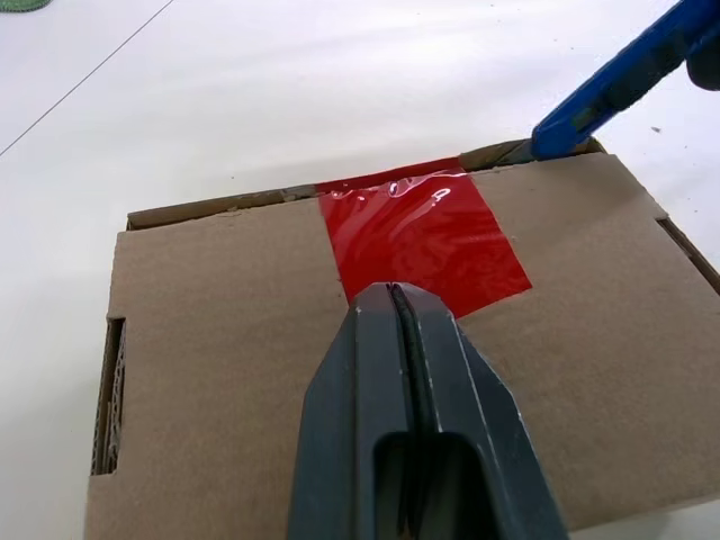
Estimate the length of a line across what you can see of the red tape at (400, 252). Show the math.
True size ≈ 4.7 cm
Opposite edges: (337, 264), (503, 234)
Apparent size = √((503 - 337)² + (264 - 234)²) = 169 px
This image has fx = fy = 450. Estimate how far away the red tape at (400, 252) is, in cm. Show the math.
Distance = focal length × true size / apparent size = 450 × 4.7 / 169 = 12.5 cm
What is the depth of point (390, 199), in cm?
13.2
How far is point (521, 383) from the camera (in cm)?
9.8
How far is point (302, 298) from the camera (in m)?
0.110
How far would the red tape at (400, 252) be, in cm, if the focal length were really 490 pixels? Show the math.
Distance = focal length × true size / apparent size = 490 × 4.7 / 169 = 13.6 cm
